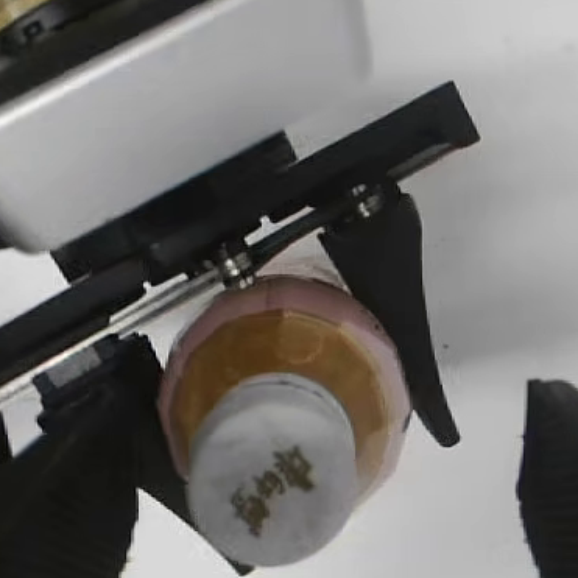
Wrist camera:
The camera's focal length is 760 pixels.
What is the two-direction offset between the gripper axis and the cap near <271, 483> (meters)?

left: 0.011 m, down: 0.015 m

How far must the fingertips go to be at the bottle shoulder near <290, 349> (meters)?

around 0.057 m

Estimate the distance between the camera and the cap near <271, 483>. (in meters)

around 0.135 m

